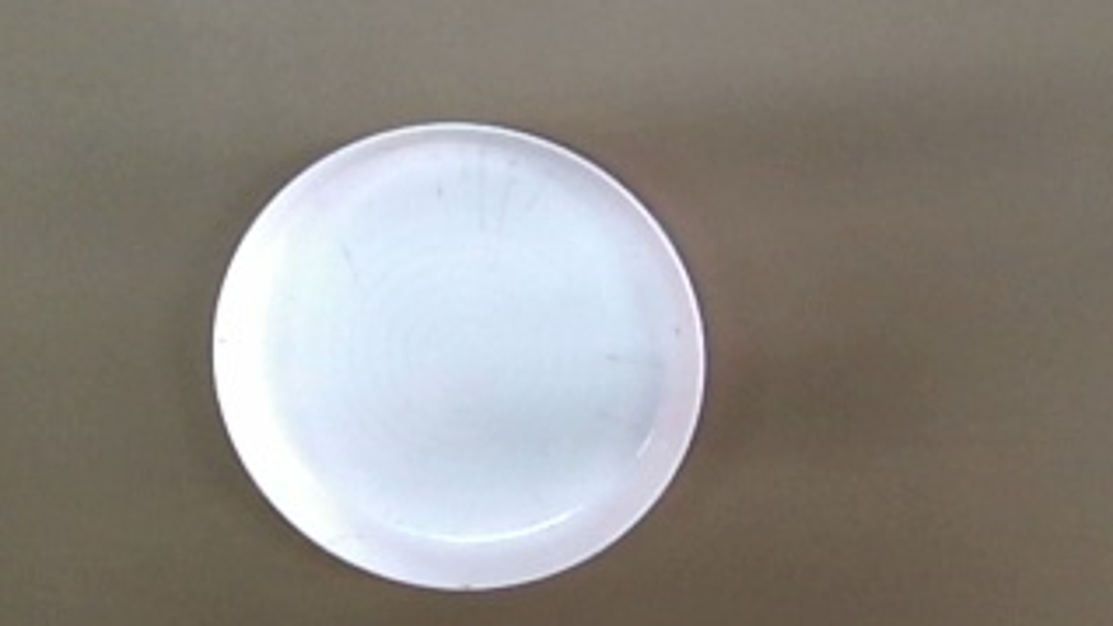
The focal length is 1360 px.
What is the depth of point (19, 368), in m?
0.525
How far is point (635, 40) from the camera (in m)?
0.496
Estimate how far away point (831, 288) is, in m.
0.532
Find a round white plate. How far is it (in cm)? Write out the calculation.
Position in the image: (460, 326)
Opposite edges: (215, 354), (701, 354)
Apparent size = 701 - 215 = 486 px
Actual size ≈ 18.5 cm
Distance = focal length · actual size / apparent size = 1360 · 18.5 / 486 = 51.8 cm
